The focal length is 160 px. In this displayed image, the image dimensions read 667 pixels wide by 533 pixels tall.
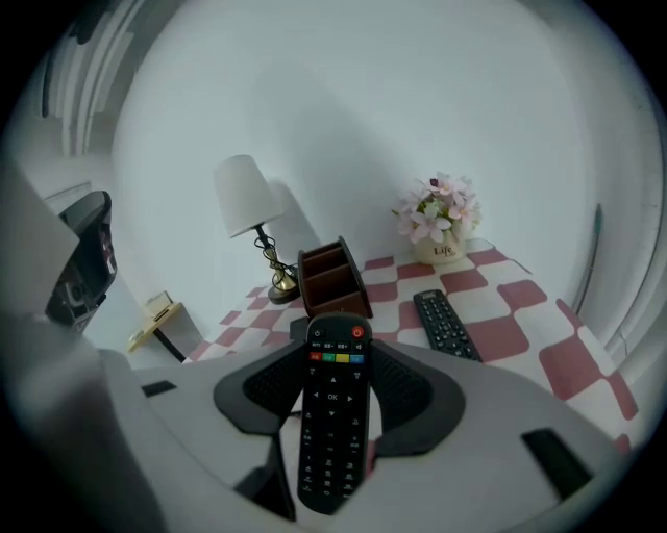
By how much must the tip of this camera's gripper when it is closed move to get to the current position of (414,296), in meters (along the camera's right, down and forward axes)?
(0.140, 0.002, 0.139)

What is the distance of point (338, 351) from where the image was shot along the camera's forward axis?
98 mm

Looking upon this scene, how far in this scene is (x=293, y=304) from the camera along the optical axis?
0.391 metres

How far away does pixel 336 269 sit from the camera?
27.8 centimetres

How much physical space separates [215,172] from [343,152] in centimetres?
31.5

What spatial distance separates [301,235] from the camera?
0.486 metres

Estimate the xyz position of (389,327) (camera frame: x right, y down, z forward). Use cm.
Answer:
(8.5, 10.1, 23.2)

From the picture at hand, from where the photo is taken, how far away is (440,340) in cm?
15.8

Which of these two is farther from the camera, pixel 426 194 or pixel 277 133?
pixel 277 133

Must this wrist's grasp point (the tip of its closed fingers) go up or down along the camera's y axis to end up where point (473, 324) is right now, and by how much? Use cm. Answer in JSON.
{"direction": "down", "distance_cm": 3.3}

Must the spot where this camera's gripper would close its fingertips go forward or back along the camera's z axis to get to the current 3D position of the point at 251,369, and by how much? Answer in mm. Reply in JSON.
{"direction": "back", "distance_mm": 48}

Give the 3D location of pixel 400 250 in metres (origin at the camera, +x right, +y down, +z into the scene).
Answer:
(0.189, -0.038, 0.434)

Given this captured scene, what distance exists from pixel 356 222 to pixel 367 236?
0.052m

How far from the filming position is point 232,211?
303 mm

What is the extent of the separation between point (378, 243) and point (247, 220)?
0.344 m

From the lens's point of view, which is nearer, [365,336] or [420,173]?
[365,336]

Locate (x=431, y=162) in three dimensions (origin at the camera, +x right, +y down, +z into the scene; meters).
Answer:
(0.235, -0.246, 0.309)

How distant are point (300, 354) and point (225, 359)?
46mm

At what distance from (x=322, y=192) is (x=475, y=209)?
0.359 metres

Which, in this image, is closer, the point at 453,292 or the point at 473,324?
the point at 473,324

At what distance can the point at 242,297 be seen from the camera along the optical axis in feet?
2.288

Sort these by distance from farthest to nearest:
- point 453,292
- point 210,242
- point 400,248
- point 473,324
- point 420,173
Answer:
point 210,242 → point 400,248 → point 420,173 → point 453,292 → point 473,324

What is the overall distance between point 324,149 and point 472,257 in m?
0.449

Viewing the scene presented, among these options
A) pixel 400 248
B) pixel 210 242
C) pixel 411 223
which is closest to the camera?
pixel 411 223

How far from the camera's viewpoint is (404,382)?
6.1cm

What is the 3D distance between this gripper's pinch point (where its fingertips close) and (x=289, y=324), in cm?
24.8

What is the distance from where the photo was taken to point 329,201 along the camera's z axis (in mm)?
418
